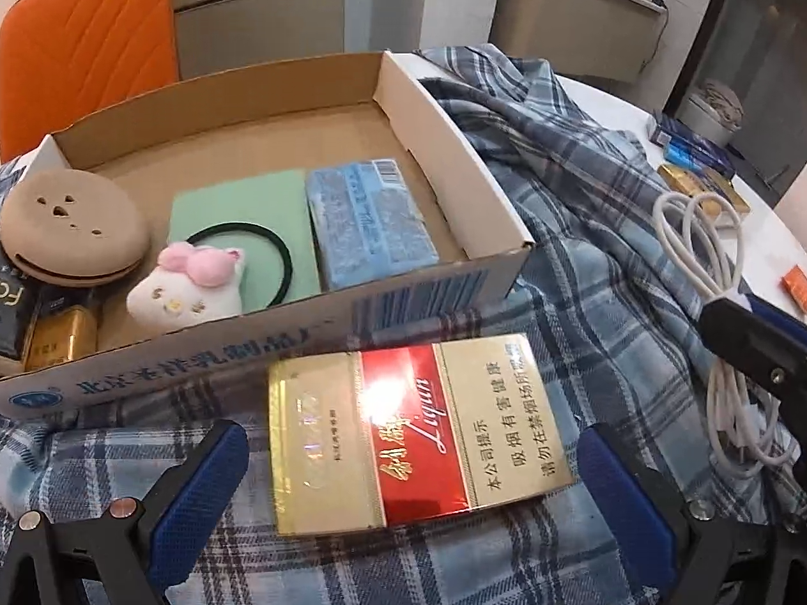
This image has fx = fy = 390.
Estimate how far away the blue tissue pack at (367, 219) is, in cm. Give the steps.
Physical span ≈ 4.3 cm
Edge pixels: (315, 232), (417, 207)
Span in pixels = √((417 − 315)² + (232 − 207)²) = 105 px
Depth = focal length × physical span ÷ span in pixels = 390 × 4.3 ÷ 105 = 16.0 cm
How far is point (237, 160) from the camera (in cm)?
20.0
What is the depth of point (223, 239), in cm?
15.8
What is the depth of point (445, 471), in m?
0.103
